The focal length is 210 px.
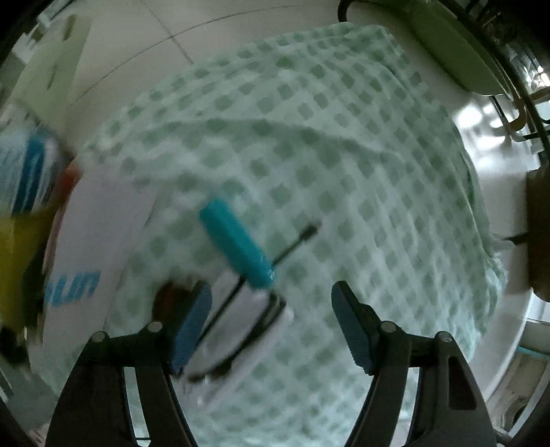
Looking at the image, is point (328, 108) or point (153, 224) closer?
point (153, 224)

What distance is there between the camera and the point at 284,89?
17.5cm

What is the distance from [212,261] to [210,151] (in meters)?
0.090

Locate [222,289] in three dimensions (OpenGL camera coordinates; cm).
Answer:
(-3.6, -4.3, -15.3)

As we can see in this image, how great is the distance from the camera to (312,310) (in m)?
0.172

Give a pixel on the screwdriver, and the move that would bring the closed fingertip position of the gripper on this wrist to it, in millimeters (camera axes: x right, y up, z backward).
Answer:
[237,248], offset (-25, 25, -18)

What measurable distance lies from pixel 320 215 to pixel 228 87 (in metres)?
0.152

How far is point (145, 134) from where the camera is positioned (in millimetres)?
157

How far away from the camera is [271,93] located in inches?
6.80

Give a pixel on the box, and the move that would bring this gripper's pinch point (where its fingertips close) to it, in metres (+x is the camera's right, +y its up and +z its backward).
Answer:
(92,250), offset (-0.167, 0.019, -0.015)

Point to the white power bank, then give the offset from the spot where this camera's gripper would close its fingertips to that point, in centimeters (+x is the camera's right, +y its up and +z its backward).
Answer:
(240, 333), offset (-2.5, -4.1, -1.8)

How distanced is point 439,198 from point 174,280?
0.285 m

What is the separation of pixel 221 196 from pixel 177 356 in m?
0.125

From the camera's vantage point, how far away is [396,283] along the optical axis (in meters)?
0.182

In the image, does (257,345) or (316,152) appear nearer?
(257,345)

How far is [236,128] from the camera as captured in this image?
16.7 cm

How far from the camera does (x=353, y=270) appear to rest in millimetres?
176

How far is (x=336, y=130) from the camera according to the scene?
0.581 ft

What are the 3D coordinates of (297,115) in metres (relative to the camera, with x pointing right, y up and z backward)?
(0.024, 0.107, -0.174)
